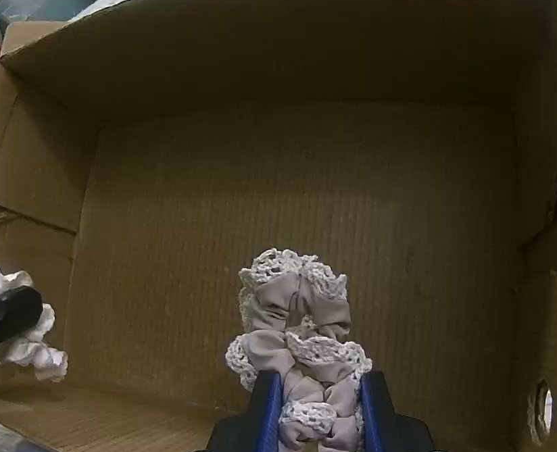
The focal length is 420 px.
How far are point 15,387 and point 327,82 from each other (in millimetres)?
234

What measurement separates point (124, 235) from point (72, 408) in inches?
4.52

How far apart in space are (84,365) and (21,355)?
84 millimetres

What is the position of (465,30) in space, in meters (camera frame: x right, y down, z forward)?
(0.073, -0.084, 0.146)

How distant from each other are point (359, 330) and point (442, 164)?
9.5 centimetres

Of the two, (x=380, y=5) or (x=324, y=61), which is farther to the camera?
(x=324, y=61)

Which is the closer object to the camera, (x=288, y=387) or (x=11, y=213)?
(x=288, y=387)

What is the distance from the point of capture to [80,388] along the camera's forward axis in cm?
21.5

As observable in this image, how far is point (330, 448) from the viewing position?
98mm

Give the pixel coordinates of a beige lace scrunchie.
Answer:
(301,332)

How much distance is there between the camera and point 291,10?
15.8 centimetres

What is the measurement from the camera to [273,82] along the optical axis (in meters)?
0.214

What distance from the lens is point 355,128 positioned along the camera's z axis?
0.220m

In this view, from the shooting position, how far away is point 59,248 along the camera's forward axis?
0.254m

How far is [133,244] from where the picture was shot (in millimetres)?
248

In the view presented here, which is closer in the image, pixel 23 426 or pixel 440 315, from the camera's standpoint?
pixel 23 426

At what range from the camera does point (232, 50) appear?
0.190 m

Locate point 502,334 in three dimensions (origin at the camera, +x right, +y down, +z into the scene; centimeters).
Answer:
(10.4, 4.9, 16.9)
